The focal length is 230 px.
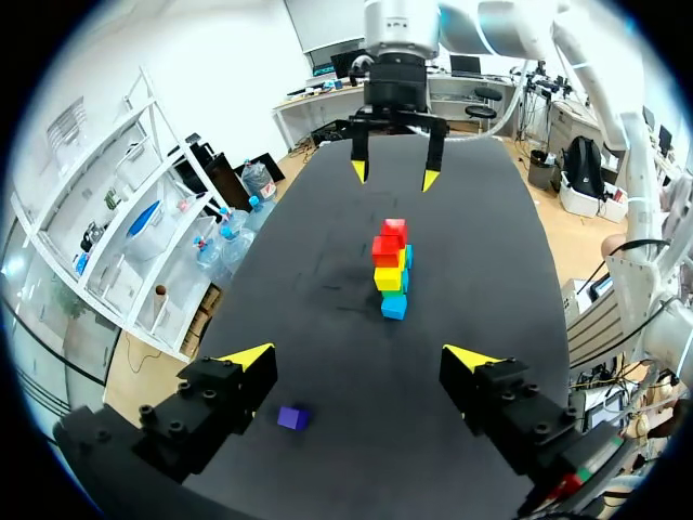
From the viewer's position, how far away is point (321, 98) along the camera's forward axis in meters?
2.071

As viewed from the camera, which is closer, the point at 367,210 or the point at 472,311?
the point at 472,311

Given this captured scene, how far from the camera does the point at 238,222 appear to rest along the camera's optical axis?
4.420ft

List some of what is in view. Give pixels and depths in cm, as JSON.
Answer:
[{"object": "purple cube", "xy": [290, 416], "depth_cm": 25.4}]

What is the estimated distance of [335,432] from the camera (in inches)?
10.03

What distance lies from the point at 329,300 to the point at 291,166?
255.9 centimetres

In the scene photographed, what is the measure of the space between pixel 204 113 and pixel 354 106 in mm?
2003

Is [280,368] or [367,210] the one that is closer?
[280,368]

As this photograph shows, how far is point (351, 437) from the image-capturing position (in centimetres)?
24.7

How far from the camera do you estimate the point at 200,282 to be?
1424 millimetres

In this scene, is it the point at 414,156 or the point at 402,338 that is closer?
the point at 402,338

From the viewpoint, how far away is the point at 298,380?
0.313 metres

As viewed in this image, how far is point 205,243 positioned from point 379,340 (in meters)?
1.448

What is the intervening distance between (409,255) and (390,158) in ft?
1.317

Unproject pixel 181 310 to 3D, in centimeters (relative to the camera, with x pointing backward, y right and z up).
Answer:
(-121.3, -121.5, -31.6)

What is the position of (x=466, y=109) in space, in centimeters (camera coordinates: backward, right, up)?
(-157.9, 101.5, 143.7)

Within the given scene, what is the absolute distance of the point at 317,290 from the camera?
40.7 centimetres

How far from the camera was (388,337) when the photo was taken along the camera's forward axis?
32.7cm
